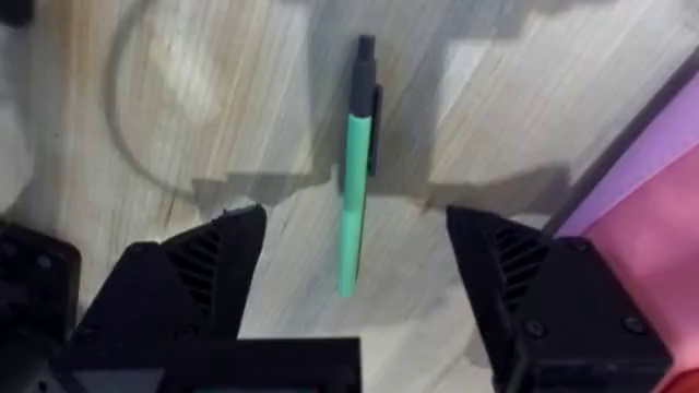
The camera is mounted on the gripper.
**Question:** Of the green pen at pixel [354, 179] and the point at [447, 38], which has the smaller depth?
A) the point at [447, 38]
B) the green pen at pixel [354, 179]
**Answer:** A)

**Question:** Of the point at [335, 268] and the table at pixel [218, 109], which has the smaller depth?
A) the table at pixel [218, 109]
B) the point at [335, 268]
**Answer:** A)

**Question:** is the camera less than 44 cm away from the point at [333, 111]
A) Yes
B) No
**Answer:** A)

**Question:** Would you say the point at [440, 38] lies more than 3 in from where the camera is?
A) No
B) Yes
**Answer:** B)

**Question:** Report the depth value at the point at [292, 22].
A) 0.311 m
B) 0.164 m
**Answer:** B)

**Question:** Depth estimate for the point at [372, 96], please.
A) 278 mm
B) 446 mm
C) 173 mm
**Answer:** C)

